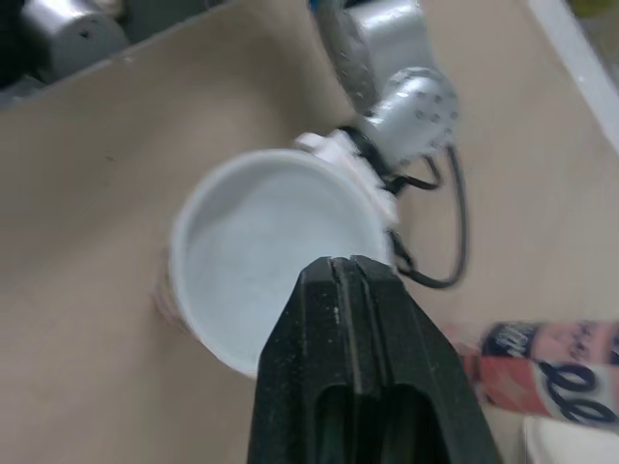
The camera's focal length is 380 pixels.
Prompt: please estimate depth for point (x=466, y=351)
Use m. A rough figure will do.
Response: Roughly 0.29 meters.

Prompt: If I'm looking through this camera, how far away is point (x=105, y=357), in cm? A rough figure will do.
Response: 21 centimeters from the camera.

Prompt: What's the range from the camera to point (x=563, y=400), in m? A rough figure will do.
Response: Estimated at 0.23 meters.

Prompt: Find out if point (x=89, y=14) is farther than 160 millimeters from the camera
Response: yes

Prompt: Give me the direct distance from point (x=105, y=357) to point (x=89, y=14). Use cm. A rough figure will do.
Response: About 21 centimeters apart.

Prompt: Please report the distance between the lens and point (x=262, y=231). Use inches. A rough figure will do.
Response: It's 5 inches away.

